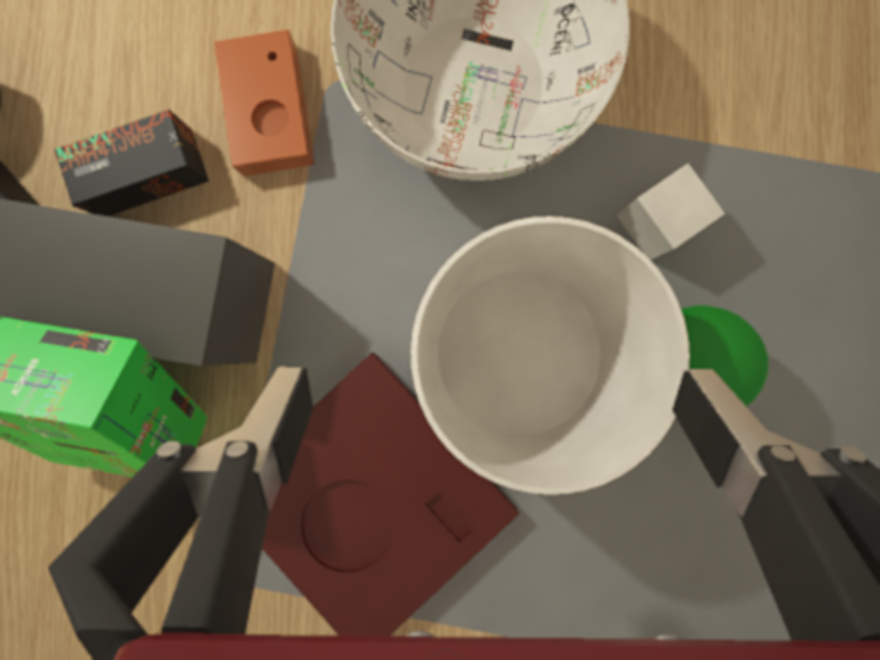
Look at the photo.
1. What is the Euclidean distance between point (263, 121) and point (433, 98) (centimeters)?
9.5 cm
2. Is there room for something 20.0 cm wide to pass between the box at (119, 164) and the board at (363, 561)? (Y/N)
N
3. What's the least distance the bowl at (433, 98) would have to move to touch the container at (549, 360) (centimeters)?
3.2 cm
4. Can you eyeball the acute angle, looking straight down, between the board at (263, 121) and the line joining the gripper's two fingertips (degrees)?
80 deg
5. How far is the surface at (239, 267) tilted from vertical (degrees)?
0 deg
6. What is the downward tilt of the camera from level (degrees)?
87 deg
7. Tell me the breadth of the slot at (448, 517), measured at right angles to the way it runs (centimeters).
1.0 cm
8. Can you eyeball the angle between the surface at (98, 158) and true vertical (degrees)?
90 deg
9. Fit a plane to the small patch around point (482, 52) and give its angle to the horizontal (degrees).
0 deg
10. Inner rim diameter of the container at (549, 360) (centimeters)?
10.3 cm
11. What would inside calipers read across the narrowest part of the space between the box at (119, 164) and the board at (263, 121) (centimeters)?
1.9 cm
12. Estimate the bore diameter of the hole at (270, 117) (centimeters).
2.1 cm
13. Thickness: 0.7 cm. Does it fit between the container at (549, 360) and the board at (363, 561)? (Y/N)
Y
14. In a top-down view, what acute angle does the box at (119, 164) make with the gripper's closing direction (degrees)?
20 deg
